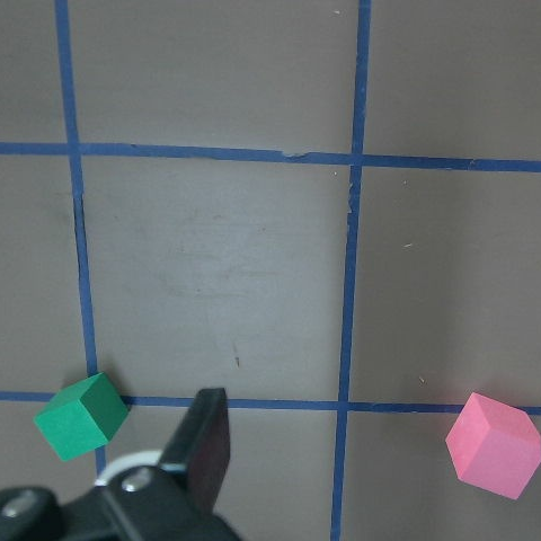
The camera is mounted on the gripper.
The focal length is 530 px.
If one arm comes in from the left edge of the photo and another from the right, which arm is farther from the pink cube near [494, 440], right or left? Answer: left
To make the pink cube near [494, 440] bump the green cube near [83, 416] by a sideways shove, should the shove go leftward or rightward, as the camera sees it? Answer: leftward
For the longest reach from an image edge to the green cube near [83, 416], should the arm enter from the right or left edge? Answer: right
